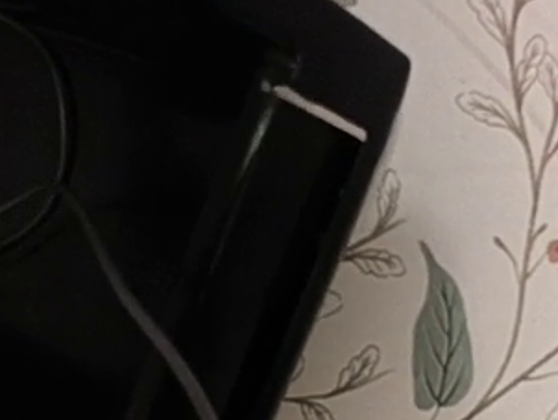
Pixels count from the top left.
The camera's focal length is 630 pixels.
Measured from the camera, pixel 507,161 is 0.125 meters away.
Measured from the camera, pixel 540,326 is 0.124 meters away.
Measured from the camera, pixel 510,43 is 0.125 meters away.
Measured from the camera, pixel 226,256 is 0.081 meters away.
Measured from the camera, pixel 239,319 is 0.086 meters away.
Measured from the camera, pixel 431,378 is 0.127 meters away.
